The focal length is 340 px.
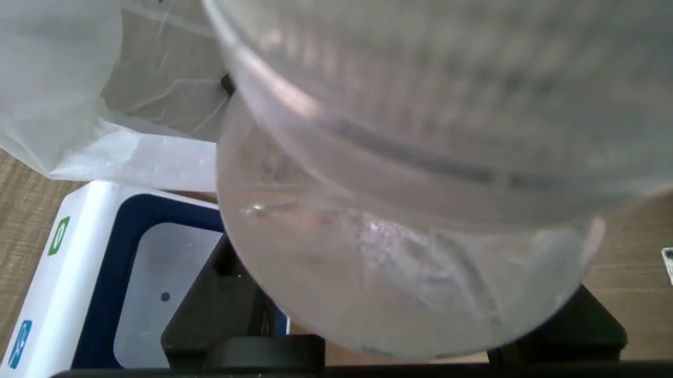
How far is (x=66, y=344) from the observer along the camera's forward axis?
0.149 meters

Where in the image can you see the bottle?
(421, 210)

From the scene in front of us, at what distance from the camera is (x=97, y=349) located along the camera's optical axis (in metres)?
0.159

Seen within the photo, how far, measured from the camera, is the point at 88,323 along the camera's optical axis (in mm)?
158

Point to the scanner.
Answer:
(116, 284)

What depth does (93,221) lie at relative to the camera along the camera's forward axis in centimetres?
17.0

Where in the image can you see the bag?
[95, 95]

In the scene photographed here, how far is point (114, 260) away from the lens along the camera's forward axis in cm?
17.3

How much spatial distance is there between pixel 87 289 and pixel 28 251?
5.4 cm

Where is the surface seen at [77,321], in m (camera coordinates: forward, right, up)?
(0.154, -0.117, -0.061)

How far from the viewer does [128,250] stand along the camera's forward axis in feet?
0.595

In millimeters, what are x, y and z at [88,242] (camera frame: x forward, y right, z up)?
(167, -121, -27)

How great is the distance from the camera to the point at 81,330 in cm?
15.5

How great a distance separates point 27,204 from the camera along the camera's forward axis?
0.615 feet
